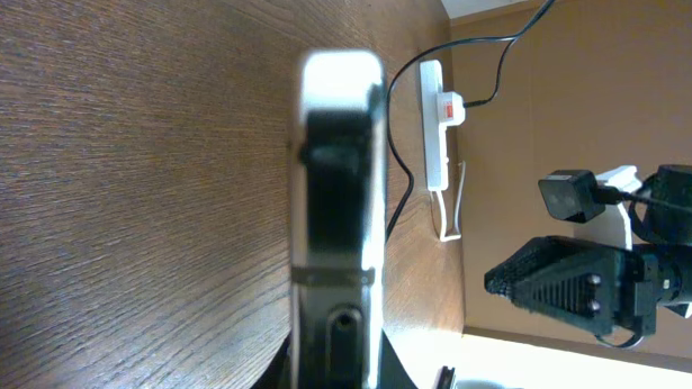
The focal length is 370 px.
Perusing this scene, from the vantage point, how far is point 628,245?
298 mm

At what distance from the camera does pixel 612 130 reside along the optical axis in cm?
79.9

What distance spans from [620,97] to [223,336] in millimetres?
942

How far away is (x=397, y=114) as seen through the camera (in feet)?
1.50

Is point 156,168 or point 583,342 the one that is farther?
point 583,342

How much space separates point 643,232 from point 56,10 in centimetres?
43.1

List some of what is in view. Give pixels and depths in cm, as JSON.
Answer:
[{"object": "socket", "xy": [432, 123], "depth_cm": 57.7}]

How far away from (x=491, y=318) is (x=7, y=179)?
1.05 meters

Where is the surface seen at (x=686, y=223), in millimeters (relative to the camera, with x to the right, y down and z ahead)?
(289, 24, 307)

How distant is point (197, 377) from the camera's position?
0.16 m

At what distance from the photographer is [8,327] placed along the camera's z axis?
0.324 feet

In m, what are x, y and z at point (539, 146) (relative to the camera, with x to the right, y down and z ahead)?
(0.460, -0.114, 0.866)

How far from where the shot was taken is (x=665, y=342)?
816 millimetres

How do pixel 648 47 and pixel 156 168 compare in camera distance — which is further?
pixel 648 47

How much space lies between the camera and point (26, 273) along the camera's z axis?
0.10 m

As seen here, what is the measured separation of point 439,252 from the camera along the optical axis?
67.3 cm

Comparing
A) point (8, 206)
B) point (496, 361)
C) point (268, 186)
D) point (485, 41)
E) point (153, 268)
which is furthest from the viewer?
point (496, 361)

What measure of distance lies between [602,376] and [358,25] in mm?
1032
